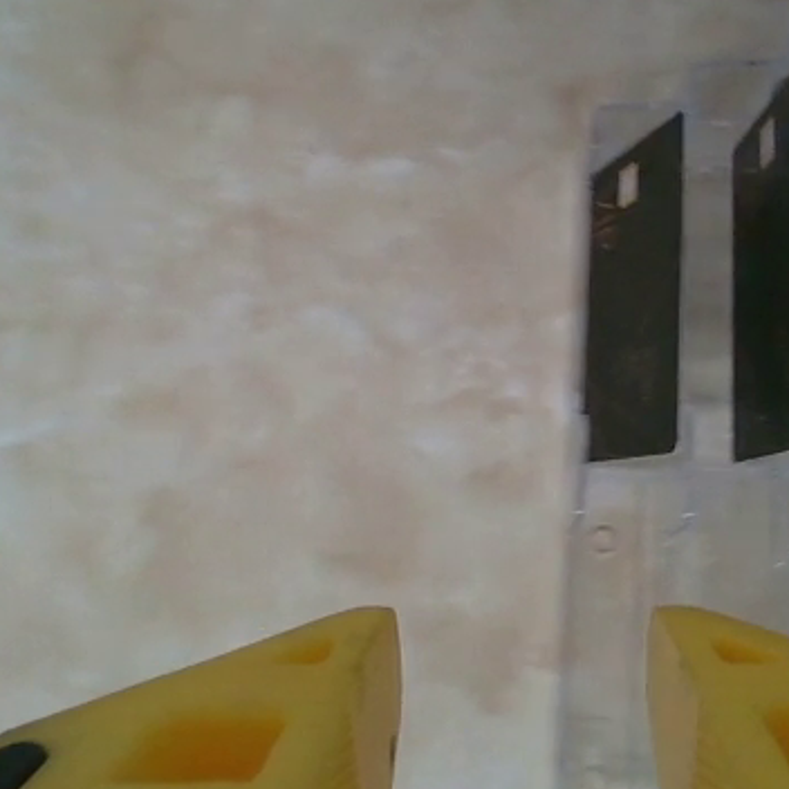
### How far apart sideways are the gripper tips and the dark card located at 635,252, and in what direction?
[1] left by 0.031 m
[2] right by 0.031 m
[2] right by 0.031 m

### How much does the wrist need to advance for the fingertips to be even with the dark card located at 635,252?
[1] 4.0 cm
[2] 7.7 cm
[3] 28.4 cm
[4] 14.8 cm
[4] 14.8 cm

